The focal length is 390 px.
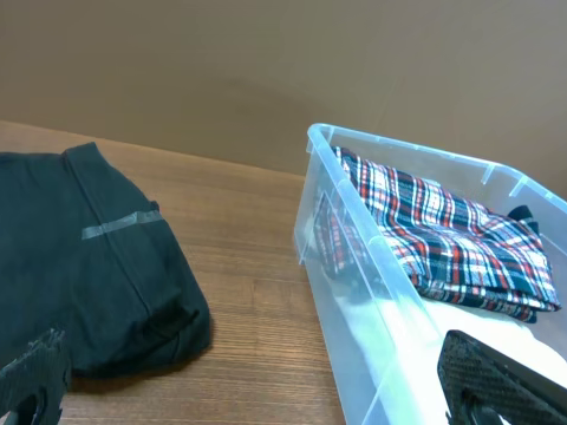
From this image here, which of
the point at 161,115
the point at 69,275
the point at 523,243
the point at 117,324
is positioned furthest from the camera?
the point at 161,115

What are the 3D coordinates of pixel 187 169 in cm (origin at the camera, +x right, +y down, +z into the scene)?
(-14.2, -6.3, 55.7)

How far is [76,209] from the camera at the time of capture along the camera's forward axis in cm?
32.2

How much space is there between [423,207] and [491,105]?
0.311 meters

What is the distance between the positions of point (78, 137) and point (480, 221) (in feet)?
1.798

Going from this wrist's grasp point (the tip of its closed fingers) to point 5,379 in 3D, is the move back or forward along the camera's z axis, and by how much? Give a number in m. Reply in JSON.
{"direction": "back", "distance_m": 0.027}

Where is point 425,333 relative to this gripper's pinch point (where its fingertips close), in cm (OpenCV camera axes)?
(7.2, 2.1, 8.4)

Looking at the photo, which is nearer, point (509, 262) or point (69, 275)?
point (69, 275)

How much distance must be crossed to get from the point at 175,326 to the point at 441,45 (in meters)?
0.531

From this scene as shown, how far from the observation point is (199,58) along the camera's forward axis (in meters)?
0.528

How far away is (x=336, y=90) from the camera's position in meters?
0.579

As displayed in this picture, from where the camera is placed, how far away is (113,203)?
33.8 cm

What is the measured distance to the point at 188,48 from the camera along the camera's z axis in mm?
520

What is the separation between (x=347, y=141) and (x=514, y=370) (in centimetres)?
38.4

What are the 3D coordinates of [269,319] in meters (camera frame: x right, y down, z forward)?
(-0.013, 0.096, 0.345)

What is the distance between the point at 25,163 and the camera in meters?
0.350

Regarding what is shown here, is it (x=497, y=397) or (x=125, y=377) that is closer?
(x=497, y=397)

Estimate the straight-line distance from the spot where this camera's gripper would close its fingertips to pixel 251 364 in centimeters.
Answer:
22.1

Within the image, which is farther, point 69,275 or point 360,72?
point 360,72

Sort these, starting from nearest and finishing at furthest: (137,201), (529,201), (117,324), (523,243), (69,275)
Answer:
(117,324)
(69,275)
(137,201)
(523,243)
(529,201)

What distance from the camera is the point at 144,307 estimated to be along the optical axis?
0.257 metres

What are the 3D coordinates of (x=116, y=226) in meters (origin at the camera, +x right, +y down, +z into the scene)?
(-0.142, 0.012, 0.316)

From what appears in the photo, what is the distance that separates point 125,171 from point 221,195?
0.132m

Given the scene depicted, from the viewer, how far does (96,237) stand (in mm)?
303

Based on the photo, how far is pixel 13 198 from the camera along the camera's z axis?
1.022 feet

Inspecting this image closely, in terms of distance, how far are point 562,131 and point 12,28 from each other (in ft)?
2.791

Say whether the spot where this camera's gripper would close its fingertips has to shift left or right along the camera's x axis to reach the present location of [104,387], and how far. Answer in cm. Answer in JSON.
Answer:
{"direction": "left", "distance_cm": 11.2}
